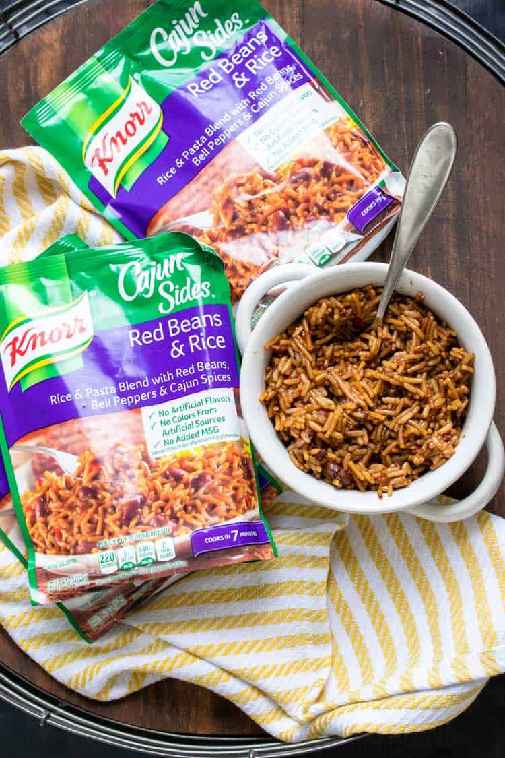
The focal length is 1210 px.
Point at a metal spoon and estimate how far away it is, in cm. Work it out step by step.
Location: (418, 201)
Endpoints: (371, 329), (445, 122)
Apparent size = √((445 − 371)² + (329 − 122)²) = 220 px
Physical size ≈ 12.2 cm
Depth = focal length × physical size ÷ apparent size = 1210 × 12.2 ÷ 220 = 67.1 cm
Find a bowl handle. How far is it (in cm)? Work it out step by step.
Location: (261, 290)
Endpoints: (235, 331), (294, 263)
Apparent size = √((294 − 235)² + (331 − 263)²) = 90 px
Physical size ≈ 5.4 cm
Depth = focal length × physical size ÷ apparent size = 1210 × 5.4 ÷ 90 = 72.6 cm
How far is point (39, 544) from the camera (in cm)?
72.8
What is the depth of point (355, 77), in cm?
78.7
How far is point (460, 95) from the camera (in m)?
0.786
